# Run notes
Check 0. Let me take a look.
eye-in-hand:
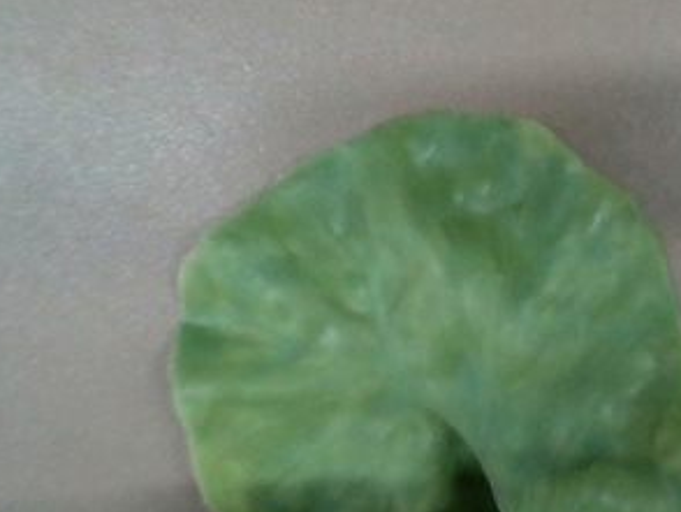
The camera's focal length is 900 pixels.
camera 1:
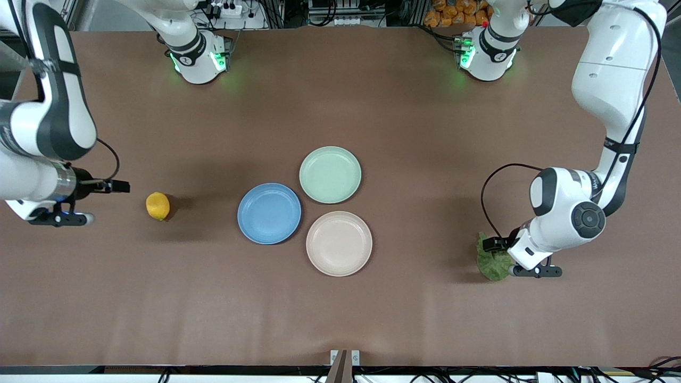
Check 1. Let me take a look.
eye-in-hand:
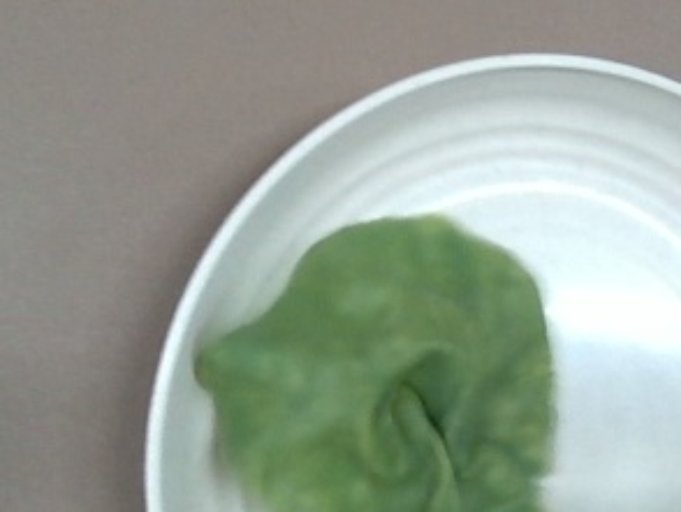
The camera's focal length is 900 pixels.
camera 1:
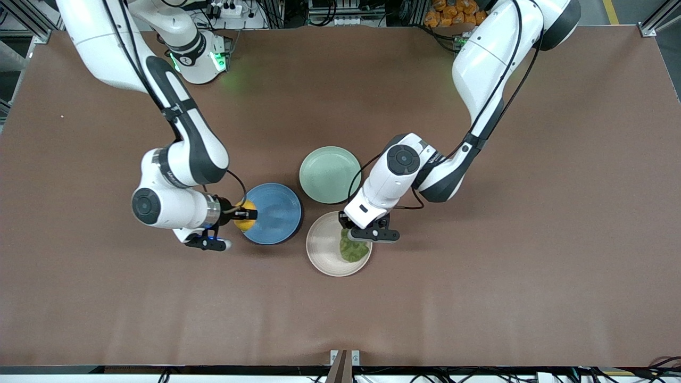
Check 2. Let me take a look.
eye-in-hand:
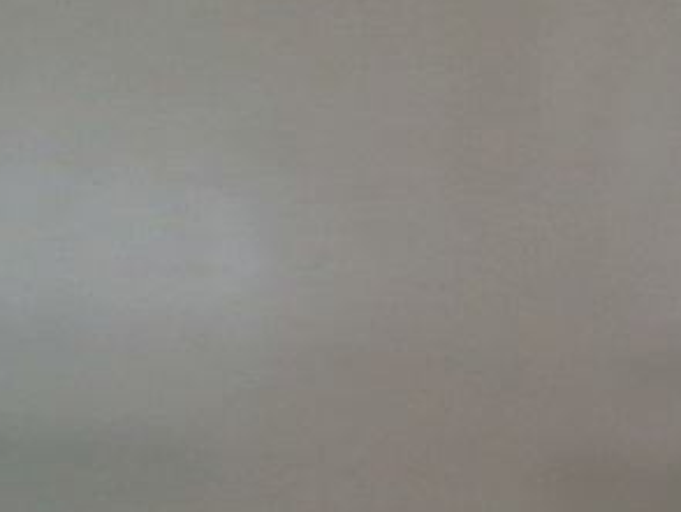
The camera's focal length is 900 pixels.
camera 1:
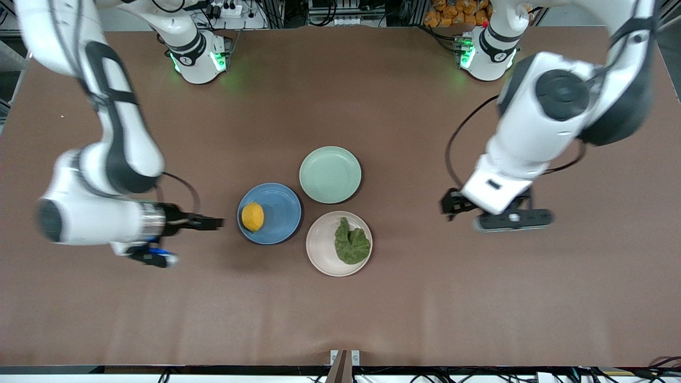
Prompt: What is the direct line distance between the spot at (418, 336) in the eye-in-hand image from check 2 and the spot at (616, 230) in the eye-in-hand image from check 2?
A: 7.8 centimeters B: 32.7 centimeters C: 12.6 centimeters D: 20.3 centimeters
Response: C

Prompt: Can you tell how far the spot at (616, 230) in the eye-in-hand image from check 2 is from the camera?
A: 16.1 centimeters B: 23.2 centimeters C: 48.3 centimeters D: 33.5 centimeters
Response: C

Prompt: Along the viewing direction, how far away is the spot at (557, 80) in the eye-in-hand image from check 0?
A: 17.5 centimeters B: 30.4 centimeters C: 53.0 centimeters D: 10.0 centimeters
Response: A

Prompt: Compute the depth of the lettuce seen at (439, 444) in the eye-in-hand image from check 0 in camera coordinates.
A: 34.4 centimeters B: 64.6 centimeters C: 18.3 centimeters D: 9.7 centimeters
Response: C

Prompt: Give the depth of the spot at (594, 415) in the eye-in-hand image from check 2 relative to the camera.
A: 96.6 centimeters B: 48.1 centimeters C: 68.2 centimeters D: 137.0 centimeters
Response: B

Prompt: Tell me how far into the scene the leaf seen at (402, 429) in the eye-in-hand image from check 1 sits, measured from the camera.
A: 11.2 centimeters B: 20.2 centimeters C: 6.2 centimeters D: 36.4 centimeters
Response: B

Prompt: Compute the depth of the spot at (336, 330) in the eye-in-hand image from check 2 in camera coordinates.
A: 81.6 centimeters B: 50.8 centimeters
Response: B

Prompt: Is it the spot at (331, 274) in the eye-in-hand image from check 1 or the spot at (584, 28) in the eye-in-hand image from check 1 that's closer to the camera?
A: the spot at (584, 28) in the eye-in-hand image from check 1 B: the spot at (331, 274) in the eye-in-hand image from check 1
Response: B

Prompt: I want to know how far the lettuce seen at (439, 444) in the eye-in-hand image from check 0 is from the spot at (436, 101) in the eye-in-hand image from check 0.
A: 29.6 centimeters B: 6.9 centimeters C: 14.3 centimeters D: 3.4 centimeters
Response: B

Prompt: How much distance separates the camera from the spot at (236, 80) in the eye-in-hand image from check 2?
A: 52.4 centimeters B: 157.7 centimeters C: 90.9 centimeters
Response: A

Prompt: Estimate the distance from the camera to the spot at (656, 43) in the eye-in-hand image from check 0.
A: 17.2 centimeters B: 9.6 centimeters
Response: A

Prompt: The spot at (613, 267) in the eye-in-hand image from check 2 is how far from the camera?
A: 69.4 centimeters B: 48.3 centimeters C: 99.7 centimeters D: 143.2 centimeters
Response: B

